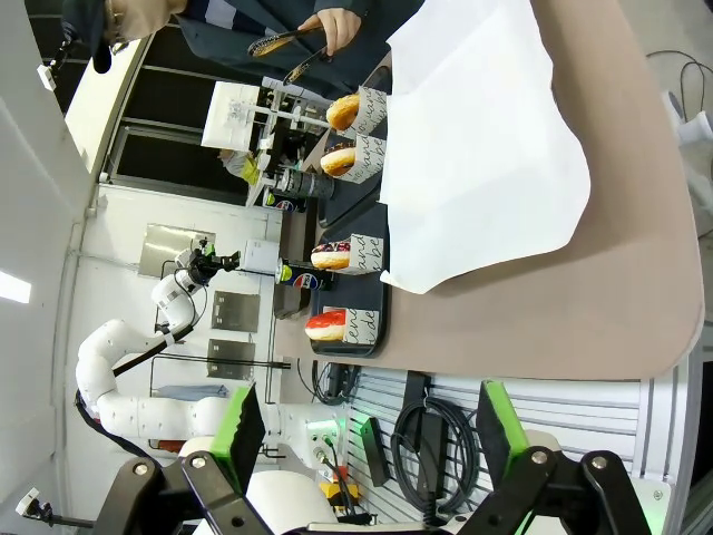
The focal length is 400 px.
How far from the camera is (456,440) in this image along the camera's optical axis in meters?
0.620

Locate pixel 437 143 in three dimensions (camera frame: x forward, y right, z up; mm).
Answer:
(446, 93, 153)

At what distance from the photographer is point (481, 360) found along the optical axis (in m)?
0.395

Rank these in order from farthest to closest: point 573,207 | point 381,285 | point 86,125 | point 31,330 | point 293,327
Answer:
point 86,125, point 31,330, point 293,327, point 381,285, point 573,207

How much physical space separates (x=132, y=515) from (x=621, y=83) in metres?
0.392

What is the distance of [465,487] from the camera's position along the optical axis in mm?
565

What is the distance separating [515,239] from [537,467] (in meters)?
0.274

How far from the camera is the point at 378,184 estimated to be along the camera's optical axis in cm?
66.4

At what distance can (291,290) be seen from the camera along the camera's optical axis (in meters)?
1.054

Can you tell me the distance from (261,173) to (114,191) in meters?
1.607

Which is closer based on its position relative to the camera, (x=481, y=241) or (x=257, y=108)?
(x=481, y=241)

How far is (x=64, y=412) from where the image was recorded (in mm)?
2695

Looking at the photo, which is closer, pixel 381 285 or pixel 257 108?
pixel 381 285

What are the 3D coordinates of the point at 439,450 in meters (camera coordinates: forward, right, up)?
(0.637, 0.141, -0.300)

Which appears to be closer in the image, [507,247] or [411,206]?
[507,247]

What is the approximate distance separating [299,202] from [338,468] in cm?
72.5

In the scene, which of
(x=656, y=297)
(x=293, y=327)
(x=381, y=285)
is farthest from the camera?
(x=293, y=327)

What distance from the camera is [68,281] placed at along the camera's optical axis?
2.829 meters

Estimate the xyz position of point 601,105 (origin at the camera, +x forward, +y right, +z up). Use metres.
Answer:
(0.279, 0.208, 0.145)

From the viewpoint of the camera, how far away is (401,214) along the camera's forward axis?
0.504 m

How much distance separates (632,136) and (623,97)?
0.037 m

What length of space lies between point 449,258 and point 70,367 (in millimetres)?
3621

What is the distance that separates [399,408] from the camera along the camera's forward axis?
2.635 ft
